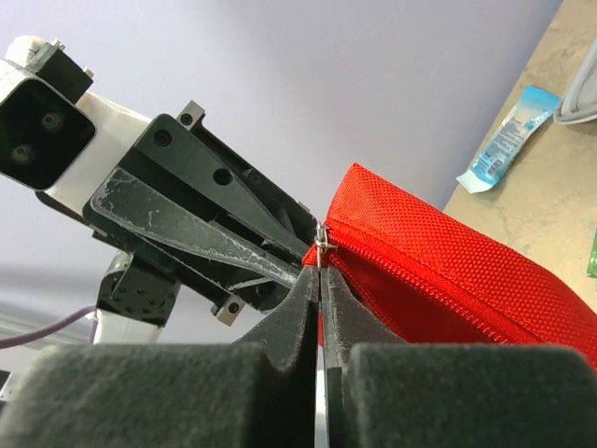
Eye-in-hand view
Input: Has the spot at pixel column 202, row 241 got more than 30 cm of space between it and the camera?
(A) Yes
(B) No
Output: B
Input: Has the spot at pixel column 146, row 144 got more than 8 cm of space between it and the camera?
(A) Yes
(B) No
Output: A
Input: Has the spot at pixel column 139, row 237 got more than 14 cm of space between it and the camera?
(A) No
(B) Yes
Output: B
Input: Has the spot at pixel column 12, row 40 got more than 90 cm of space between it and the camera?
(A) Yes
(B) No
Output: B
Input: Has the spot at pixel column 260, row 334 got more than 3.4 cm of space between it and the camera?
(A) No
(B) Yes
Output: B
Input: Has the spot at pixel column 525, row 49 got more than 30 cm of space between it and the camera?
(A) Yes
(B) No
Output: A
